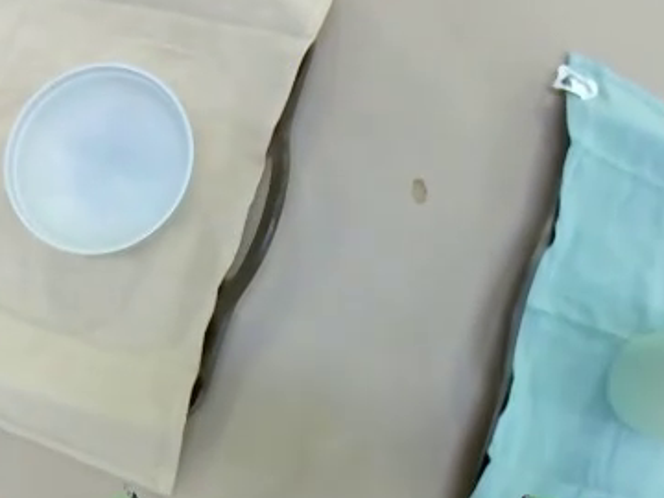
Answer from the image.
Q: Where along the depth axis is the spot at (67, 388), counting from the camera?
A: 15.4 inches.
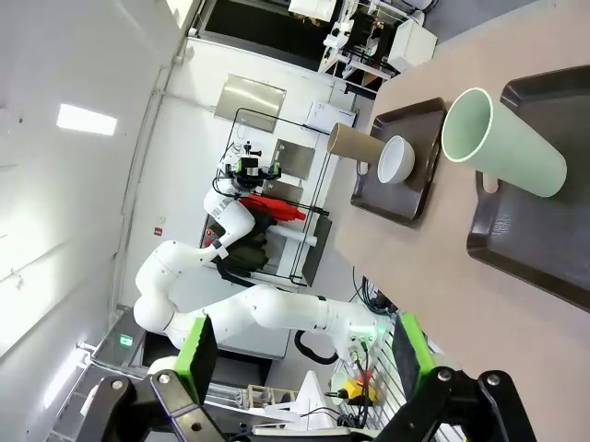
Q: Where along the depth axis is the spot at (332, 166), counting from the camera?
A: 174.9 inches.
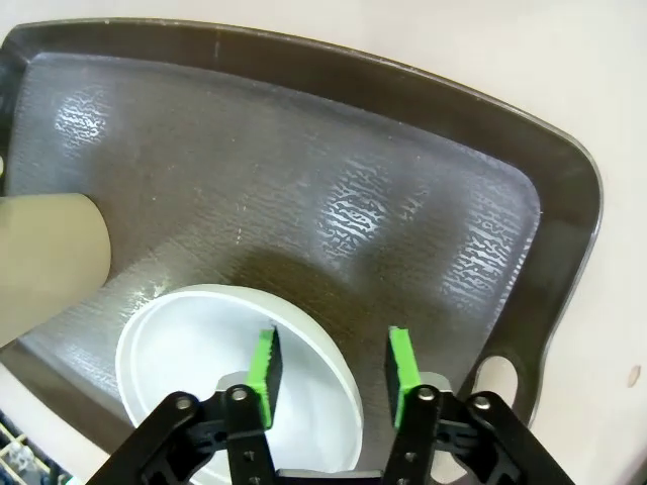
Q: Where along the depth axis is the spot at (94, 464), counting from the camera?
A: 10.6 inches.
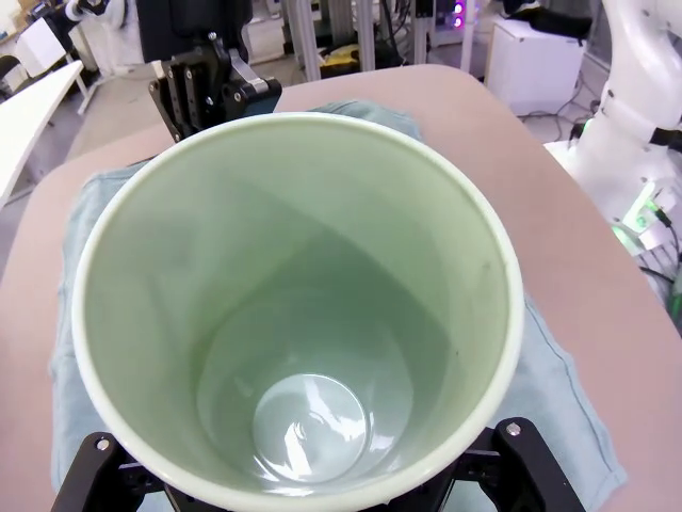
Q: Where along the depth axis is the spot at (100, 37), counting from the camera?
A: 89.9 inches.
